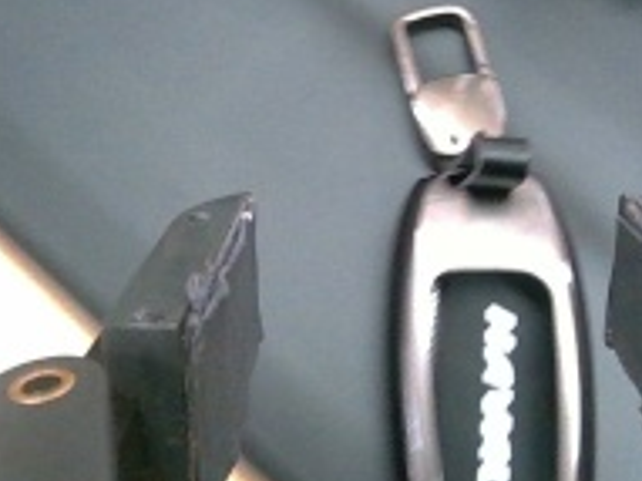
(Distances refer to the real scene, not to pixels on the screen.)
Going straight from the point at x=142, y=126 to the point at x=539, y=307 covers 4.2 inches.
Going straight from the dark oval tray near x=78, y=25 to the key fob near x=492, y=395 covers 5.6 inches.
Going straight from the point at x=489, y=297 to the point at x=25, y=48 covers 5.4 inches.
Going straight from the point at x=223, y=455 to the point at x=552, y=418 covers 3.0 inches.
